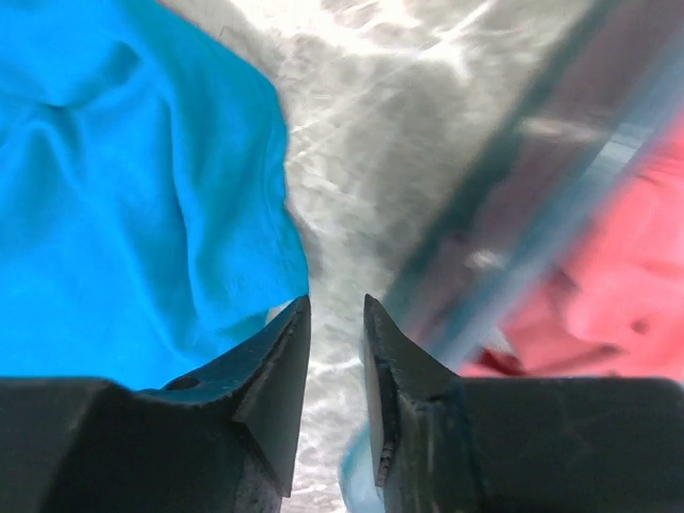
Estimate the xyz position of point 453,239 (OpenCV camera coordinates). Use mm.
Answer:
(50, -7, 203)

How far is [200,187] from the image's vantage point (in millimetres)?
164

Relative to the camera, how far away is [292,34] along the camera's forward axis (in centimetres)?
15.2

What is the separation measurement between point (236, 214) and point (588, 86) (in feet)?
0.49

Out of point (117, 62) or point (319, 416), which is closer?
point (117, 62)

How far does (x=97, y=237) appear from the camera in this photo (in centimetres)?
17.4

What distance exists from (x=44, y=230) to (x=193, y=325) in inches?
2.84

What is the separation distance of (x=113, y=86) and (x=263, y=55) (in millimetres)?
53

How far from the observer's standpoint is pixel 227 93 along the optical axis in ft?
0.50

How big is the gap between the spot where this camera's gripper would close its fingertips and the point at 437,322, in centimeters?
6.3

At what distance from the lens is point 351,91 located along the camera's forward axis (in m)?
0.17

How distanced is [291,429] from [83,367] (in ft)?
0.54

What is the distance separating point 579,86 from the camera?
0.17 meters

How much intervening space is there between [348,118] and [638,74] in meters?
0.10

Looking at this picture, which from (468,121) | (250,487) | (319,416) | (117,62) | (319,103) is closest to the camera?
(250,487)

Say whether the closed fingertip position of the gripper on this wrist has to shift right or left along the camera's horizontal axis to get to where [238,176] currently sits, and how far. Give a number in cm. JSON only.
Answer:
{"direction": "left", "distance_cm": 4.0}

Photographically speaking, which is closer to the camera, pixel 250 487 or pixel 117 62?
pixel 250 487

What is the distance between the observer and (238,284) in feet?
0.63

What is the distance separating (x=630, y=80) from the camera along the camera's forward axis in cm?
13.7

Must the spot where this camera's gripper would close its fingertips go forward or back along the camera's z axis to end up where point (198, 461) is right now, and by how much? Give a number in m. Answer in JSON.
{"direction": "back", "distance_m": 0.098}

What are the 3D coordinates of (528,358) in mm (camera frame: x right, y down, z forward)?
(88, 52, 208)

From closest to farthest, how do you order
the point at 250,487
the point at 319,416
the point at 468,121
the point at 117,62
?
the point at 250,487 < the point at 117,62 < the point at 468,121 < the point at 319,416

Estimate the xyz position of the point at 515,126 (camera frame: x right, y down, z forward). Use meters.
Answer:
(0.076, -0.059, 0.192)

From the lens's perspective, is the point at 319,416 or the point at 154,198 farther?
the point at 319,416

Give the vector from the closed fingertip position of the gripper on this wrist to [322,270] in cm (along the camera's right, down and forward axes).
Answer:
(-0.9, -1.0, 6.5)

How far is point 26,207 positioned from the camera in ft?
0.52

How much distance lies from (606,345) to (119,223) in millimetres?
222
